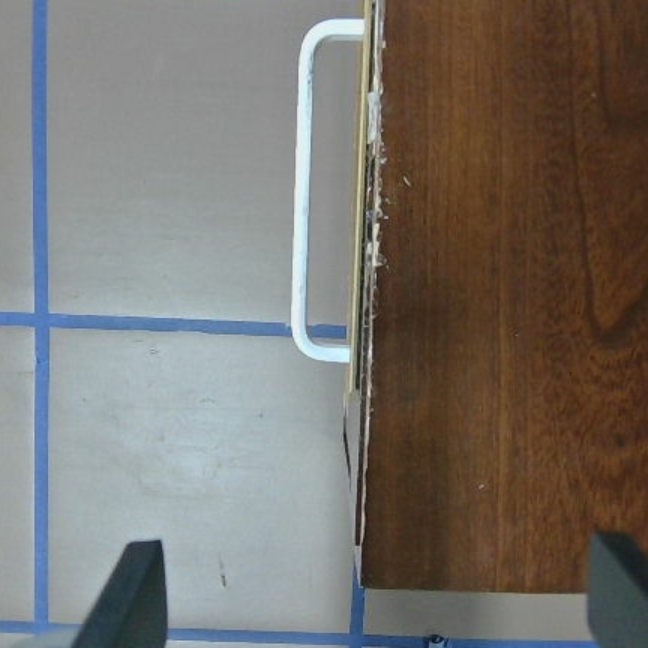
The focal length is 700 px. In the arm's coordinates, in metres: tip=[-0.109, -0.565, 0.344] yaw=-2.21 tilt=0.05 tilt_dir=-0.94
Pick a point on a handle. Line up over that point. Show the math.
Handle: pixel (341, 29)
Where the gripper would land: (331, 350)
Error right in the picture ≈ 0.004 m
Error up in the picture ≈ 0.177 m
Picture right, in the arm's axes = (cos(yaw), sin(yaw)) = (cos(-2.21), sin(-2.21)) = (-0.597, -0.803)
Picture up, in the arm's axes = (-sin(yaw), cos(yaw)) = (0.803, -0.597)
Move = error right × picture right + error up × picture up = 0.004 × (-0.597, -0.803) + 0.177 × (0.803, -0.597) = (0.140, -0.109) m
Target = tip + move = (-0.109, -0.565) + (0.140, -0.109) = (0.031, -0.674) m
Distance to move = √(0.140² + (-0.109)²) = 0.177 m
Lined up to begin with (within 0.02 m)? 0.177 ≥ 0.02, so no
